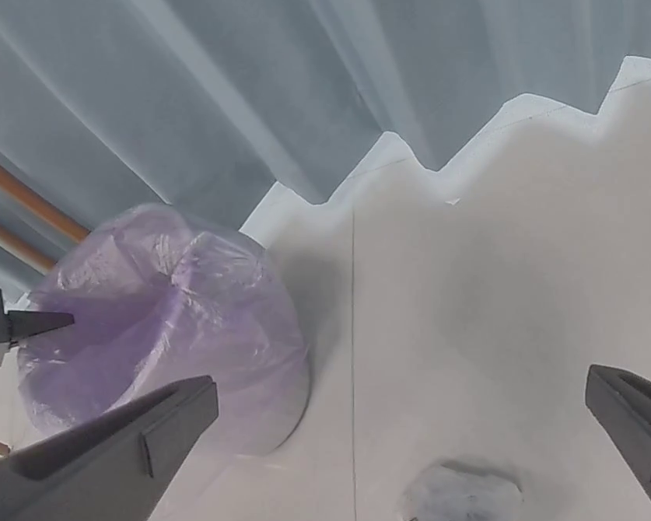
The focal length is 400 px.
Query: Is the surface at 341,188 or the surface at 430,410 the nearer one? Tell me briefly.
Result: Should be the surface at 430,410.
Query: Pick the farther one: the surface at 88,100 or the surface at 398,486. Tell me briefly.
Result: The surface at 88,100 sits farther back.
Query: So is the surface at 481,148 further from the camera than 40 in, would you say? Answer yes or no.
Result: No.
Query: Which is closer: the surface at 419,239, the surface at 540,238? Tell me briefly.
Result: It looks like the surface at 540,238 is nearer.
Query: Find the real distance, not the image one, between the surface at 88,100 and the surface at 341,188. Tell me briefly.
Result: My estimate is 14.3 in.
